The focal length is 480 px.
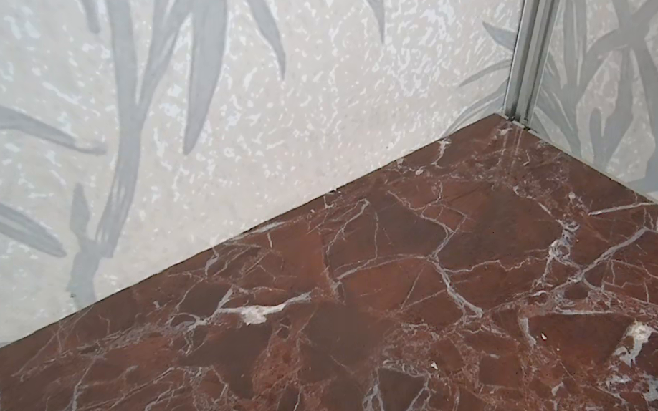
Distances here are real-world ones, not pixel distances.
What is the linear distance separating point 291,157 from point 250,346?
0.704 ft

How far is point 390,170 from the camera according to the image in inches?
23.38

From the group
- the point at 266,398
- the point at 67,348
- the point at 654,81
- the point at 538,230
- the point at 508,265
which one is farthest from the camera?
the point at 654,81

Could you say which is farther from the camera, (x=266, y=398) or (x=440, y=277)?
(x=440, y=277)

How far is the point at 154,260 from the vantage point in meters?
0.50

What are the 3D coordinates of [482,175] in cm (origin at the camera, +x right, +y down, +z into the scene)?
(18.9, -3.2, 58.0)

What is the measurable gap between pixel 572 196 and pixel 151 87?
1.468 ft

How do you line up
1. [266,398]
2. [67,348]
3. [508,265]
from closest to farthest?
[266,398], [67,348], [508,265]

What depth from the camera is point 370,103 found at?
581mm

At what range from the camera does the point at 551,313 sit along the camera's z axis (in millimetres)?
416

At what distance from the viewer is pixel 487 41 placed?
2.132 ft

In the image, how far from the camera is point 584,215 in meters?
0.51

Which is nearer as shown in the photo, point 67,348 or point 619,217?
point 67,348

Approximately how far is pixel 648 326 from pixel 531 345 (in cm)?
11.3

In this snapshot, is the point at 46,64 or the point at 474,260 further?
the point at 474,260

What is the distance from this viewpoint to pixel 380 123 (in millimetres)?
604

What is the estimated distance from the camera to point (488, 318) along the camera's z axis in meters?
0.41

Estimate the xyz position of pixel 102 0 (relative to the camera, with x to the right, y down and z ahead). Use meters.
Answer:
(-0.161, -0.135, 0.393)

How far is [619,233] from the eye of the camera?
489 millimetres

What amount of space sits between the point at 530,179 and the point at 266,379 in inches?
15.07

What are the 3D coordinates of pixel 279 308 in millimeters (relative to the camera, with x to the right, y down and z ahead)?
(-43, 91, 441)

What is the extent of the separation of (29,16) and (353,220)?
1.011 ft

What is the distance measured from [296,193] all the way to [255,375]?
227mm
